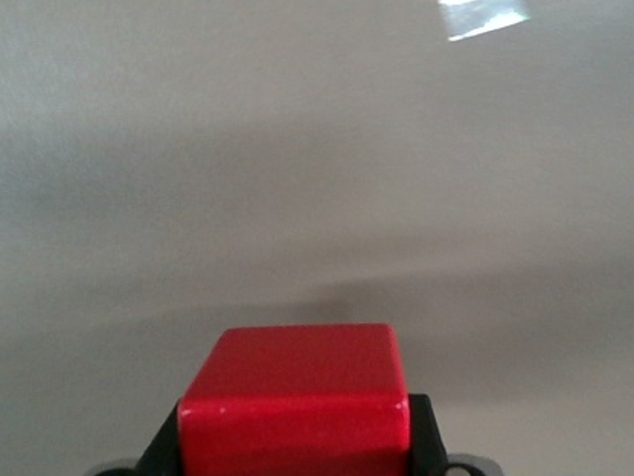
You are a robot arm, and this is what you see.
[request] What's the z-distance of the point at (x=208, y=86) from the camera?
[reply] 7.6 in
[request] distance the point at (x=342, y=459) and the point at (x=177, y=144)
[reply] 4.6 in
[request] Is the point at (x=218, y=357) out past 10 in from the camera? Return a boolean.
[reply] False
[request] camera to the point at (x=177, y=144) distance pls
[reply] 7.8 in
[request] How far into the scene is the point at (x=567, y=461), counting from the camera?
[reply] 8.9 in
[request] depth from camera for the point at (x=538, y=70)
[reply] 7.4 in
